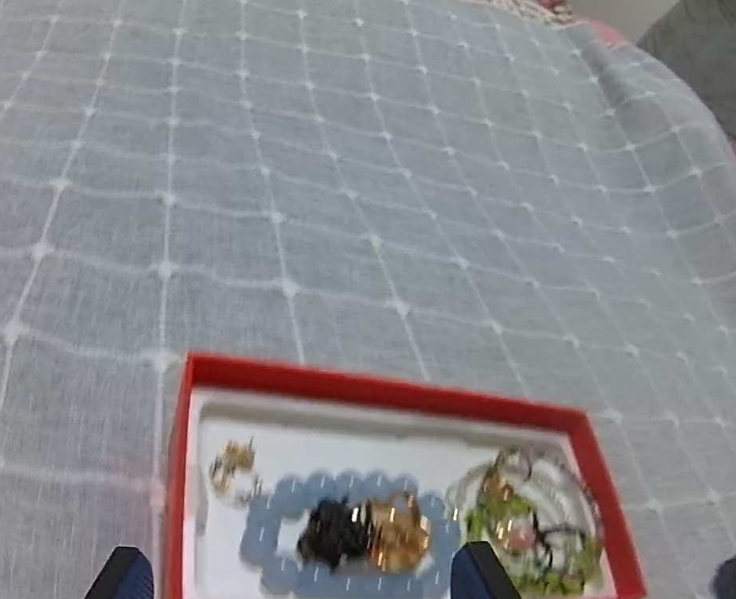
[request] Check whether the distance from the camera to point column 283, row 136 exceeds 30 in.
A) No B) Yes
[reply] A)
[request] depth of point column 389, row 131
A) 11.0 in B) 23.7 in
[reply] B)
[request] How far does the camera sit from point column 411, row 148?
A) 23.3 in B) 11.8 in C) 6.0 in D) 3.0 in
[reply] A)
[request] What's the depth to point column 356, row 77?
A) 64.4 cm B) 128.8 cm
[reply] A)
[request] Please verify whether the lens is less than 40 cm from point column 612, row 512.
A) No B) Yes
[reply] B)
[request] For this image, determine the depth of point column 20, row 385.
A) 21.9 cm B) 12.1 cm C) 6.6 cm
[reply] A)
